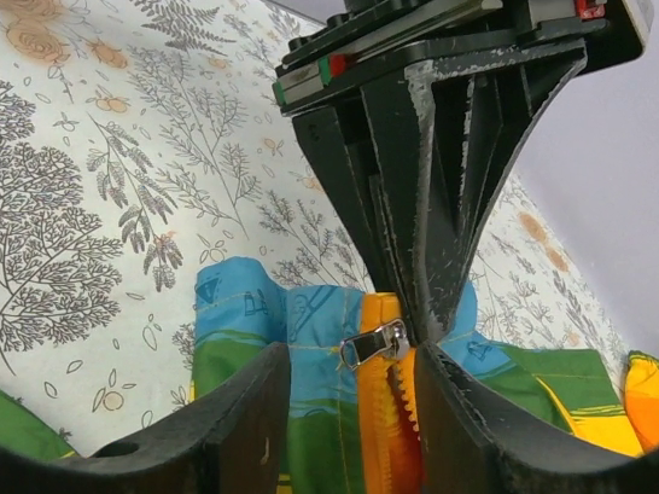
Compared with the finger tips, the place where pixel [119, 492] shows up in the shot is lower.
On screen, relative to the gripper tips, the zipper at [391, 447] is lower.
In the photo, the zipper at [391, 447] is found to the right of the gripper.
